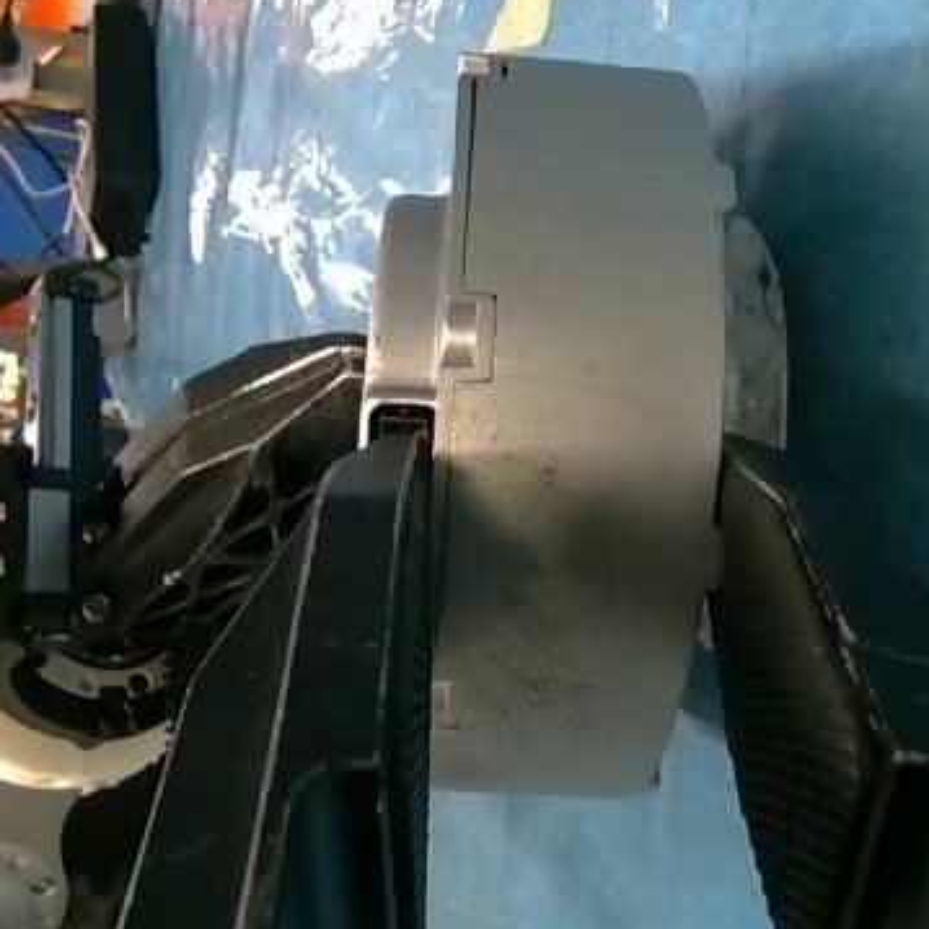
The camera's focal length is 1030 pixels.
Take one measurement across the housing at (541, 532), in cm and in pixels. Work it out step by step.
True size ≈ 7.4 cm
Edges: (534, 792), (555, 60)
Size in the image = √((555 - 534)² + (792 - 60)²) = 732 px
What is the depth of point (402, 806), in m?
0.06
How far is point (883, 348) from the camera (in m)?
0.12
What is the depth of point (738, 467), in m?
0.09
